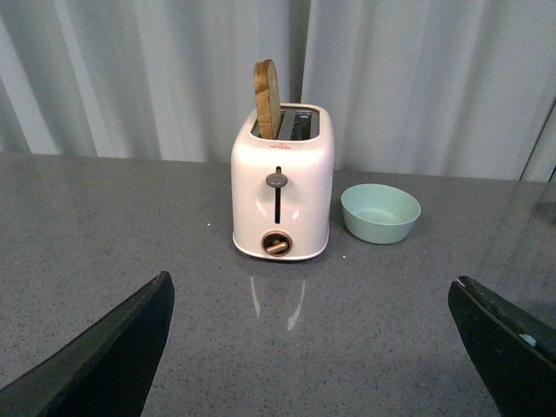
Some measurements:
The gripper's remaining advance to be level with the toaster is 28.4 centimetres.
